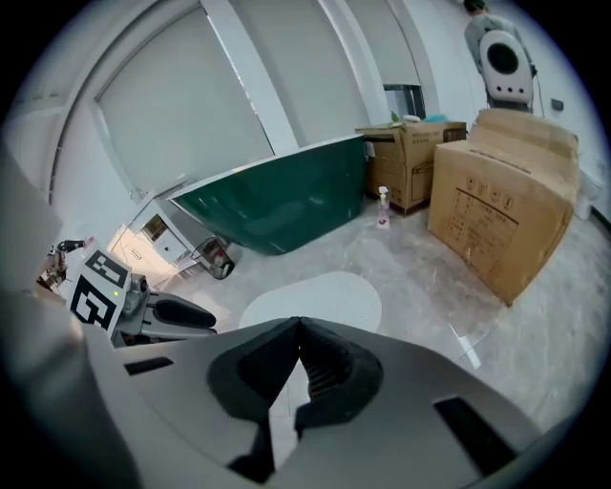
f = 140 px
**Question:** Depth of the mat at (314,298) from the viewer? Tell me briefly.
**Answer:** 63.6 centimeters.

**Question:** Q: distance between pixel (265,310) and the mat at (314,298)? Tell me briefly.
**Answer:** Looks like 25.5 centimeters.

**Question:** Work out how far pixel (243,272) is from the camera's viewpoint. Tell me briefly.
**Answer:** Around 96.3 centimeters.

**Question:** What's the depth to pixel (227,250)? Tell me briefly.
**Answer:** The depth is 130.6 centimeters.

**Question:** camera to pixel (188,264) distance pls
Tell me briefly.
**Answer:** I'd estimate 101.0 centimeters.

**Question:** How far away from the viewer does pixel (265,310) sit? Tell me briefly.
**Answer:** About 67.0 centimeters from the camera.

